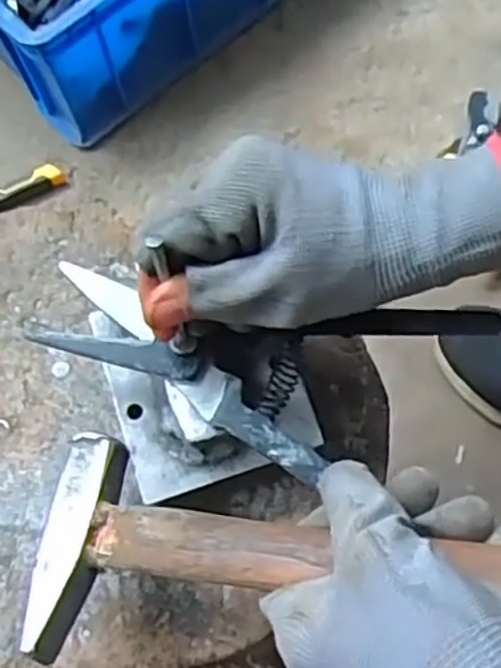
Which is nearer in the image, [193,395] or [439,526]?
[439,526]

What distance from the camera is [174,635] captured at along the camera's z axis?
34.1 cm

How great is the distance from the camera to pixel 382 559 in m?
0.249

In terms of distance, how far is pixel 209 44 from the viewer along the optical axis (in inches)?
32.81

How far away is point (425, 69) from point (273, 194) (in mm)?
593

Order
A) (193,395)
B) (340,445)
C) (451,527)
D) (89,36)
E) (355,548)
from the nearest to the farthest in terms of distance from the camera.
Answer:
1. (355,548)
2. (451,527)
3. (193,395)
4. (340,445)
5. (89,36)

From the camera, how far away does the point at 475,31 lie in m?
0.825

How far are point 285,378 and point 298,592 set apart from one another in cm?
10.0

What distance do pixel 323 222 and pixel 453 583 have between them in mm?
127

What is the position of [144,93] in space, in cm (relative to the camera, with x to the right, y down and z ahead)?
(-10.5, -23.7, 81.6)

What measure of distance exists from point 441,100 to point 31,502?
602mm

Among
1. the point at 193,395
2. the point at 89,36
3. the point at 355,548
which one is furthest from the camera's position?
the point at 89,36

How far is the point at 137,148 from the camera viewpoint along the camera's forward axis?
81.7 centimetres

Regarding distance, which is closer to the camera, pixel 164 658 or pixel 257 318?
pixel 257 318

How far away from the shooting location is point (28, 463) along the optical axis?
1.230 ft

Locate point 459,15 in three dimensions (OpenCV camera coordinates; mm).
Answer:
(213, -323, 838)

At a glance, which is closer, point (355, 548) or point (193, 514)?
point (355, 548)

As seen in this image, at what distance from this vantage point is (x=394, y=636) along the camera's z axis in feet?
0.779

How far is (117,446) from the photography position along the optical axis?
33.5 centimetres

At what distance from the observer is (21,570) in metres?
0.355

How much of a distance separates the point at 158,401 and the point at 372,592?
5.40 inches

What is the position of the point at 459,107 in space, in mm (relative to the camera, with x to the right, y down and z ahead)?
(203, -219, 793)

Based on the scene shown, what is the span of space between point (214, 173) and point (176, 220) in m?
0.022
